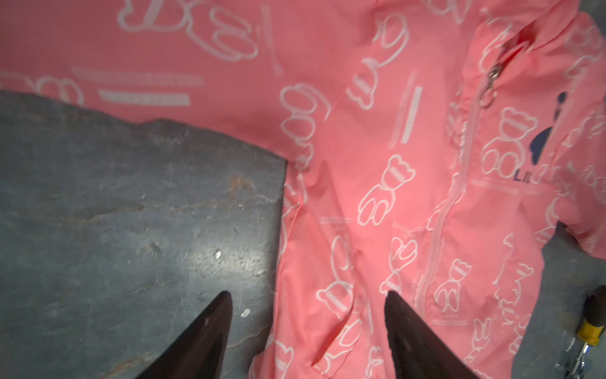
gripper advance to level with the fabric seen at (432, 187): 12.0 centimetres
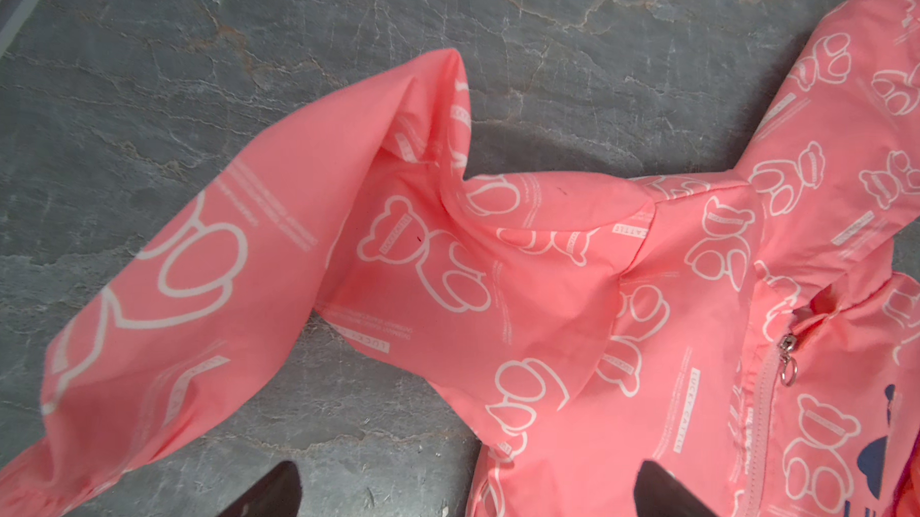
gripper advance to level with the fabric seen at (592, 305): 11.6 centimetres
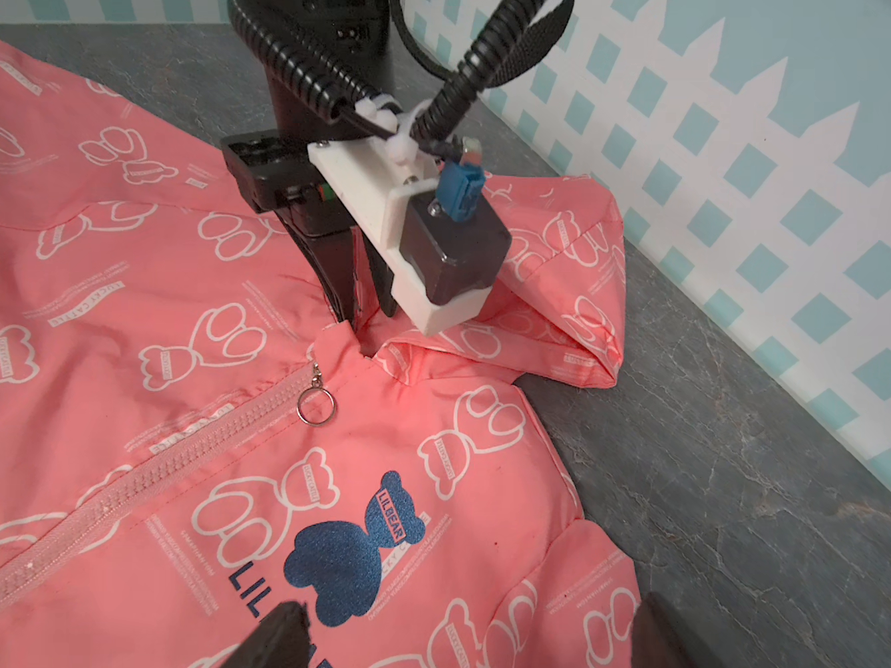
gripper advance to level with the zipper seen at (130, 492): 10.5 centimetres
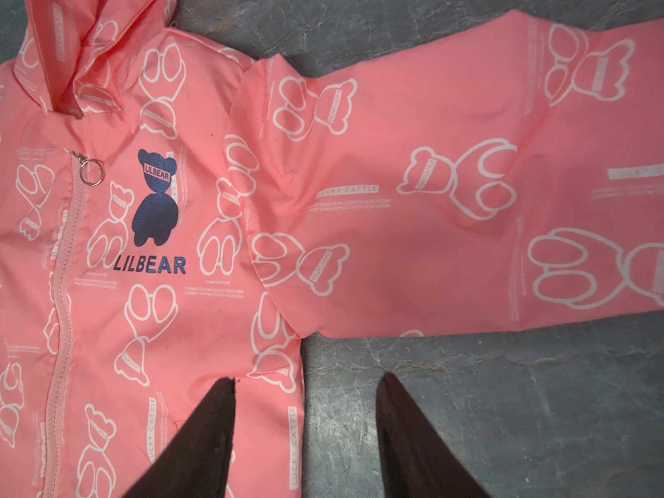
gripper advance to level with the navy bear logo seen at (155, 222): 13.7 centimetres
